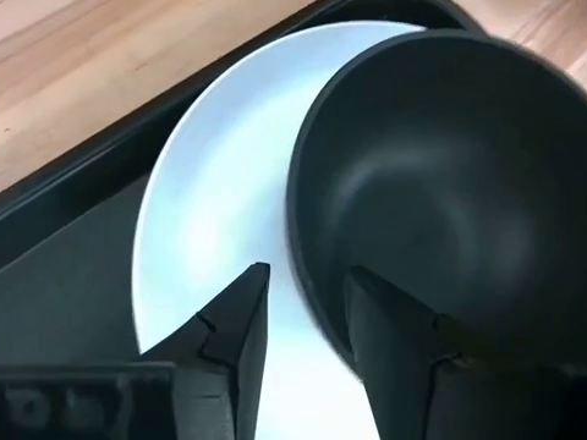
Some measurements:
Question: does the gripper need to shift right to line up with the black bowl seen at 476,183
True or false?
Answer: true

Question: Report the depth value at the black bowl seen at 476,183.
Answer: roughly 0.191 m

